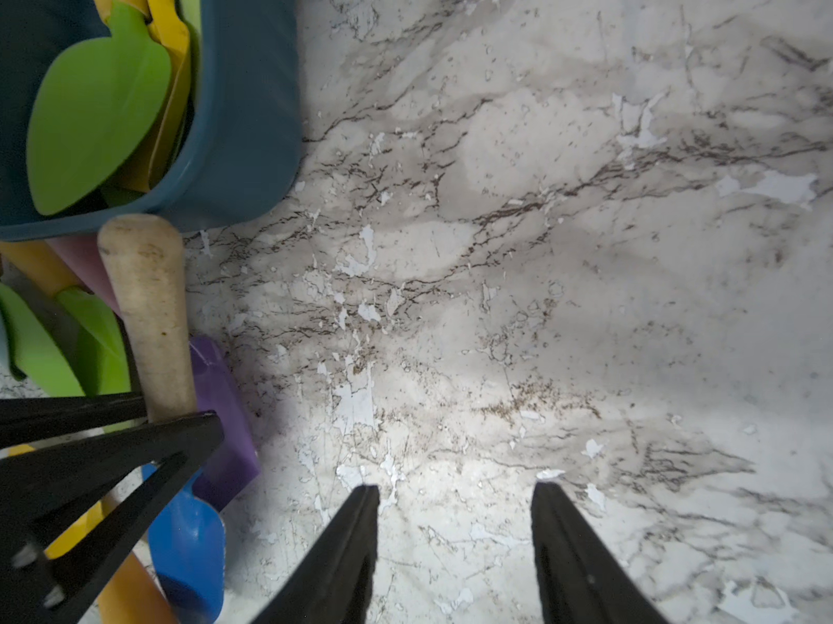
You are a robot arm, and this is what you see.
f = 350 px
Along the gripper's own axes, the shovel seen at (140, 243) is offset from the fingertips by 9.1cm to the left, 5.8cm up and 3.7cm forward.
Along the gripper's own axes, the yellow handle seen at (33, 256) is offset from the fingertips by 24.8cm to the left, 2.1cm up and 13.5cm forward.
